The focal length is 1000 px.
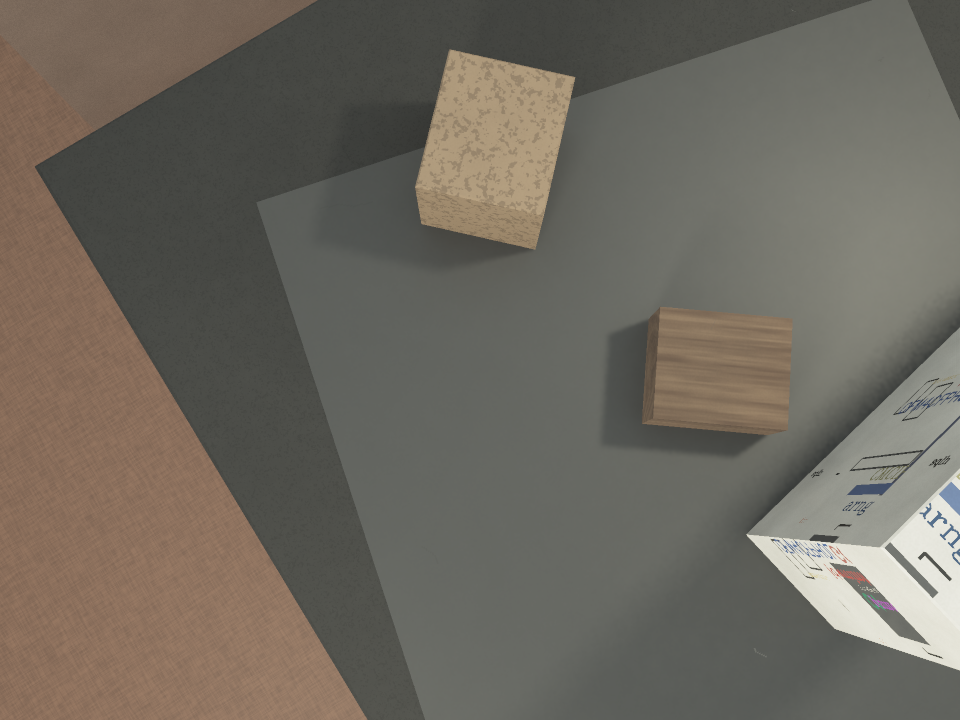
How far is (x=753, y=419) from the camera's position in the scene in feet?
1.517

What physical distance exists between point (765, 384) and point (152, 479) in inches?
44.00

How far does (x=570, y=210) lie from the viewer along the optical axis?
50.8 cm

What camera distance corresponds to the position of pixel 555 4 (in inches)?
20.65

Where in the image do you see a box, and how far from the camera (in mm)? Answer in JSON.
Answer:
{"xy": [492, 148], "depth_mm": 449}

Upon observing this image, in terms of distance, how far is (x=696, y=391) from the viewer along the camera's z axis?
1.522 feet

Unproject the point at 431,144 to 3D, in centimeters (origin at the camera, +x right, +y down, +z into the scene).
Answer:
(-2.2, -9.7, 44.9)

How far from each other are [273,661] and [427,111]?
3.410 feet

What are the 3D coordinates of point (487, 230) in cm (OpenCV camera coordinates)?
(0.4, -6.3, 49.0)

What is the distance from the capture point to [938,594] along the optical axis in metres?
0.324

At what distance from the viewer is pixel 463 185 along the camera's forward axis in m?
0.447

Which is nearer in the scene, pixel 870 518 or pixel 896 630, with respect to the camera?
pixel 870 518

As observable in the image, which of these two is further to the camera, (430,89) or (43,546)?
(43,546)

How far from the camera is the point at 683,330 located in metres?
0.468

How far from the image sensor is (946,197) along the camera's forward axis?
51.1 centimetres

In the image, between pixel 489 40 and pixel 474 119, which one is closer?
pixel 474 119

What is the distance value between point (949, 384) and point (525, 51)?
0.263 m

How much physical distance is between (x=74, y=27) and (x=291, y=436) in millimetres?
460
